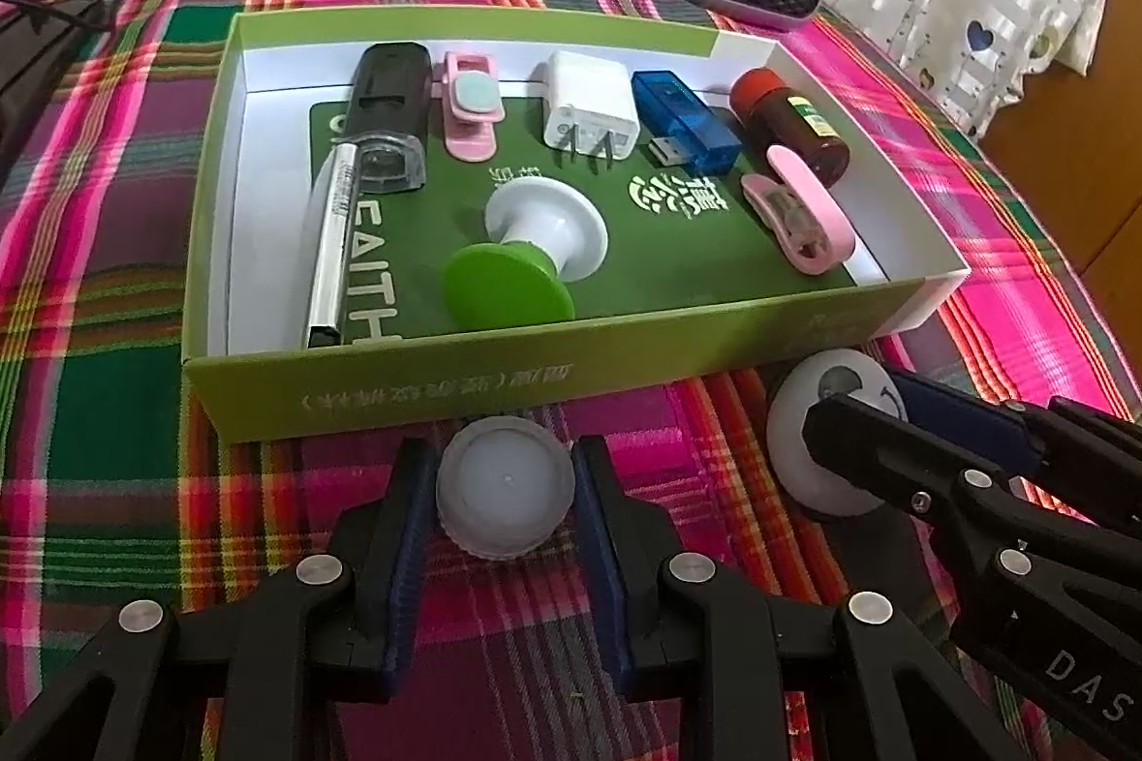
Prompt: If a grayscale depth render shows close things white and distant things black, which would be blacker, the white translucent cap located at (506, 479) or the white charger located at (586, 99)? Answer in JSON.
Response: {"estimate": "the white charger"}

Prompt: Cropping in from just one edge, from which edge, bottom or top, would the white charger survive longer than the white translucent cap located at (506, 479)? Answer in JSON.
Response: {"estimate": "bottom"}

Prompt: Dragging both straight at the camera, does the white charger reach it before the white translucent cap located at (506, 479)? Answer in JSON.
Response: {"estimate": "no"}

